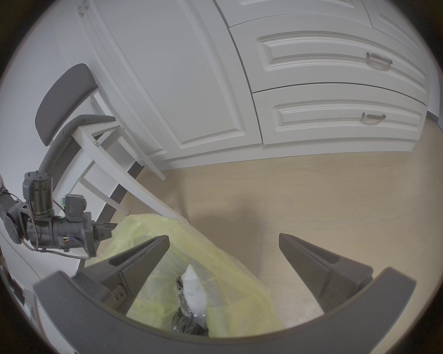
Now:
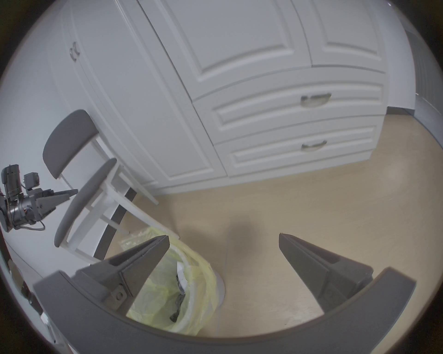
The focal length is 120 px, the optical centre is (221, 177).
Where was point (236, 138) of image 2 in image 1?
[287, 86]
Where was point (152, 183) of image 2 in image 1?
[160, 154]
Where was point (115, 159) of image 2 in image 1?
[113, 118]
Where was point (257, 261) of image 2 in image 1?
hidden
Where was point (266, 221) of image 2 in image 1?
[316, 210]
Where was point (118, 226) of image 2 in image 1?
[118, 205]
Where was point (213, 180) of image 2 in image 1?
[240, 151]
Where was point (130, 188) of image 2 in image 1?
[135, 162]
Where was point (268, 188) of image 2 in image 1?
[314, 166]
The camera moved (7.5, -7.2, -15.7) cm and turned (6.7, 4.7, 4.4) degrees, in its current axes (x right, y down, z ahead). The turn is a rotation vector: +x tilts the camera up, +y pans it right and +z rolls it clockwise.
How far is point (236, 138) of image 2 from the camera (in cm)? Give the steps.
Match in image 1: (287, 86)
Lens distortion: too large to triangulate
Depth ≈ 43.8 cm
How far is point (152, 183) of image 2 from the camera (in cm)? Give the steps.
Match in image 1: (160, 154)
Lens distortion: too large to triangulate
Depth ≈ 73.6 cm
